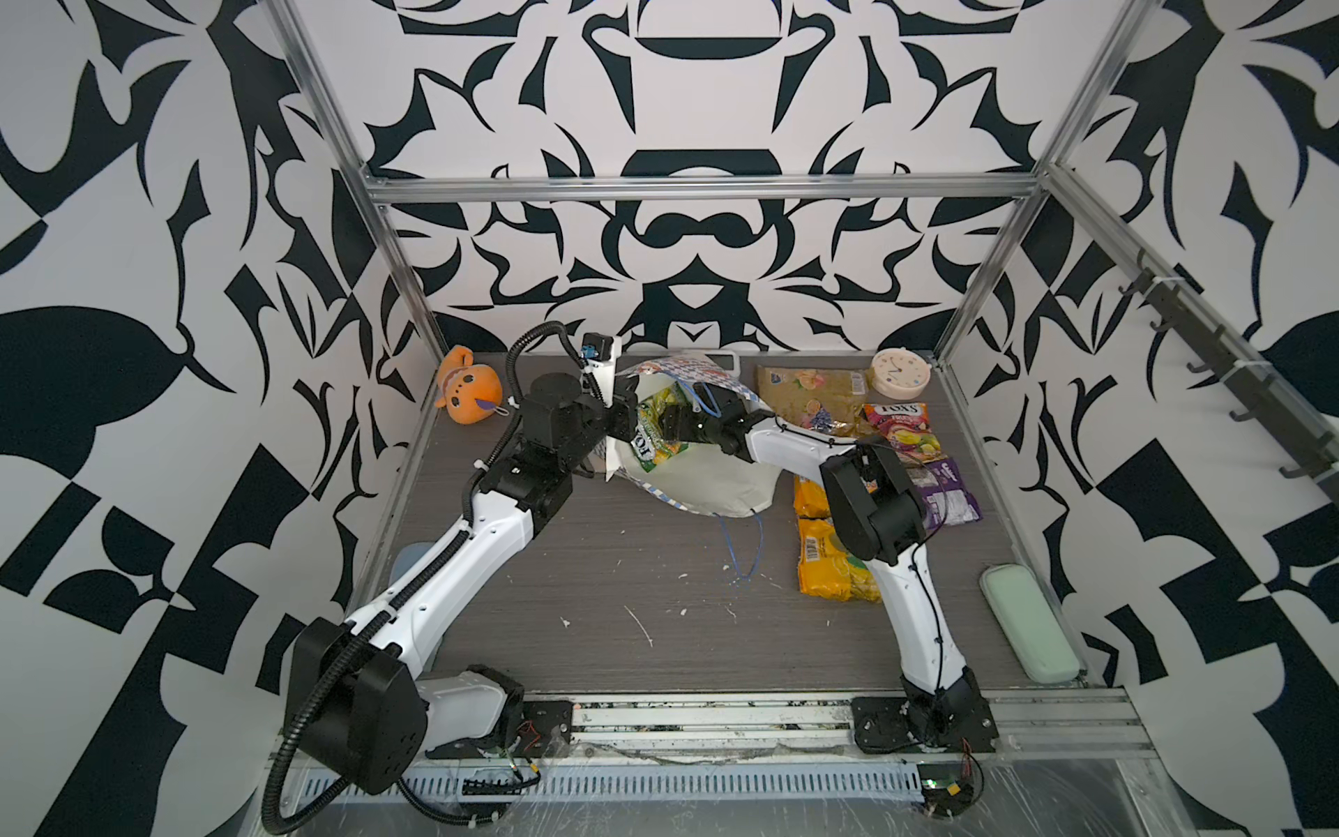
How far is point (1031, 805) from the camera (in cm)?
69.7
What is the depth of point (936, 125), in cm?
89.2
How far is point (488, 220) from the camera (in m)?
1.021
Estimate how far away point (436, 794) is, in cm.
71.1
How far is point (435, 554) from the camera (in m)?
0.482
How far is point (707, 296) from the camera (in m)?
1.163
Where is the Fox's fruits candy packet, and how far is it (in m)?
(906, 425), 1.071 m
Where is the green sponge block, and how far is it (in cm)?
(1042, 645), 79.3 cm
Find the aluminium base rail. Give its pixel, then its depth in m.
(1048, 726), 0.776 m
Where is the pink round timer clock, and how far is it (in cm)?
(903, 374), 116.9 cm
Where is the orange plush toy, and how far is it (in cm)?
(471, 386), 105.8 cm
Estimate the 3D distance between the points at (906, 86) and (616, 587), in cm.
94.3
